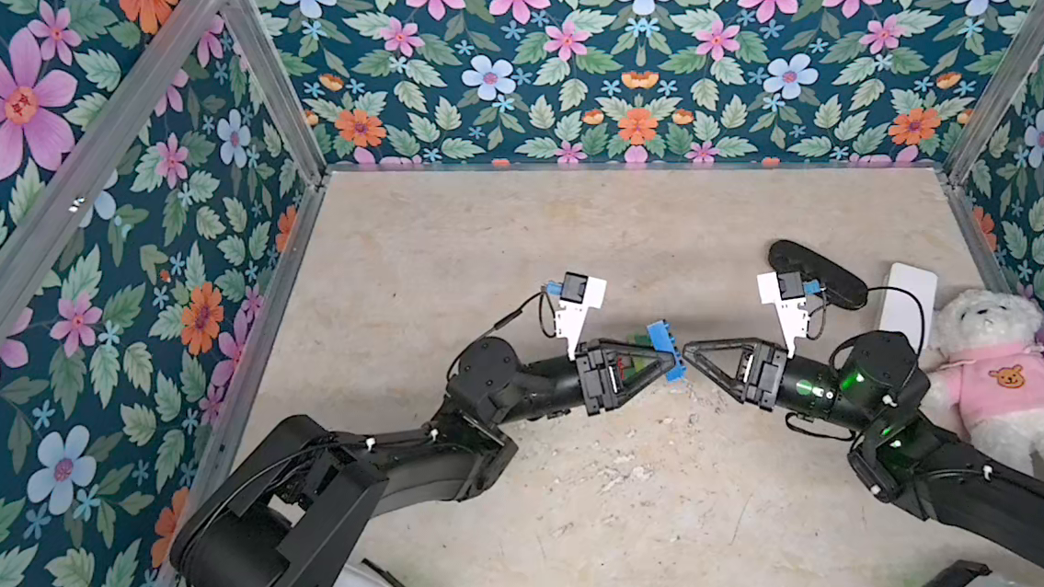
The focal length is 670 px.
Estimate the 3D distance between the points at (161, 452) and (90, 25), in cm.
52.4
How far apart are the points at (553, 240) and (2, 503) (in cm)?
73.2
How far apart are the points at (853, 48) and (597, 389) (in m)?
0.73
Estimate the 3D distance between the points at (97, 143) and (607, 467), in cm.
69.6
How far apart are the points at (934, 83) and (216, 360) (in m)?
1.21
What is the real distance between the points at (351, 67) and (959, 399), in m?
1.03
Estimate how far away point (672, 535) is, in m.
0.83
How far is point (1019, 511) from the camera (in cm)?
52.5
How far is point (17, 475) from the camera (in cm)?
65.5
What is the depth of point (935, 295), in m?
0.99
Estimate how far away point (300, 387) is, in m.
0.96
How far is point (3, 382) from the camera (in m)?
0.64
